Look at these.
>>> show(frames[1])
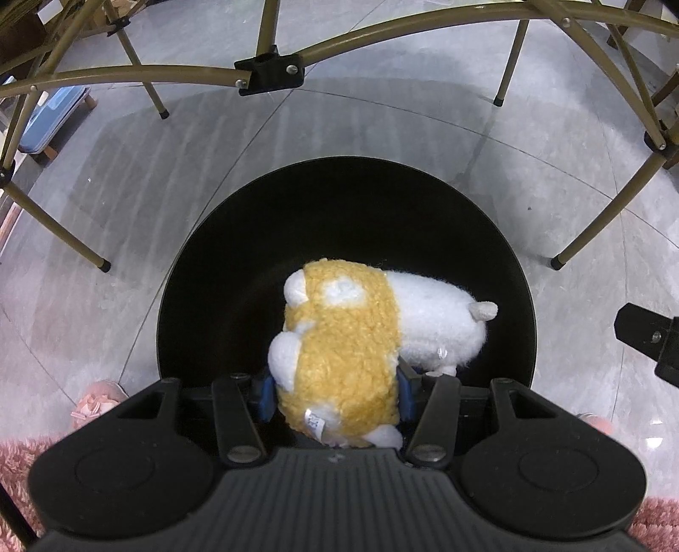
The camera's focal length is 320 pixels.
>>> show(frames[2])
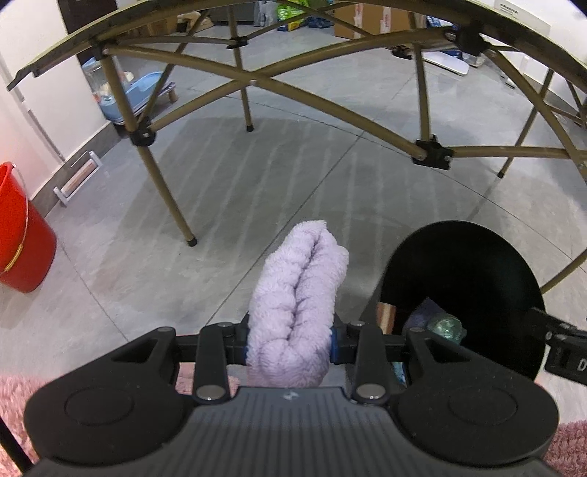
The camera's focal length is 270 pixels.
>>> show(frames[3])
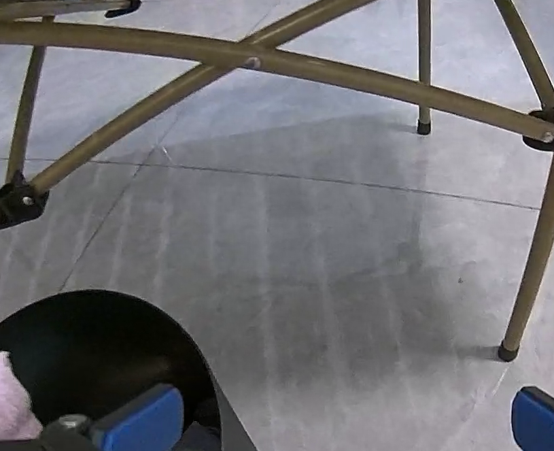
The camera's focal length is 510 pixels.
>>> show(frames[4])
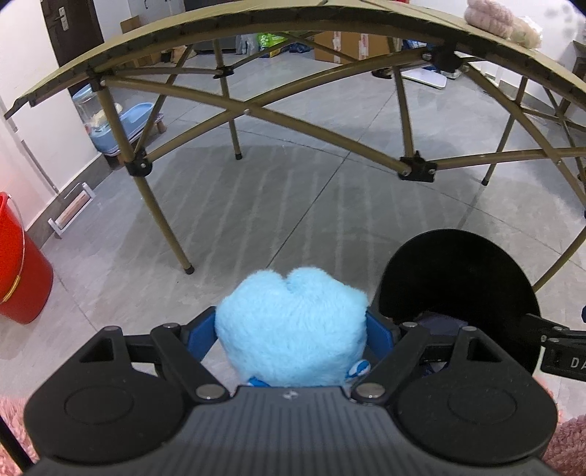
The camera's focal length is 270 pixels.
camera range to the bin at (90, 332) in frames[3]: 34.2 centimetres
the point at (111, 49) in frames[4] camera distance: 16.8 centimetres
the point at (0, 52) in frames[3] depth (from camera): 158.6 centimetres
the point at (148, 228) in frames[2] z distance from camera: 63.4 centimetres
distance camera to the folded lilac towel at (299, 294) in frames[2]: 12.3 centimetres
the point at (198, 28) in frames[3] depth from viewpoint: 128.3 centimetres
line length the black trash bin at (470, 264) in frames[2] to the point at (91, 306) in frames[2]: 77.1 centimetres
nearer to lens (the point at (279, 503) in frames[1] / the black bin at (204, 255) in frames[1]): The point at (279, 503) in frames[1]
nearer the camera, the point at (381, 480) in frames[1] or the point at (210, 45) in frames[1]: The point at (381, 480) in frames[1]
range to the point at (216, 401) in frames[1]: 8.3 centimetres
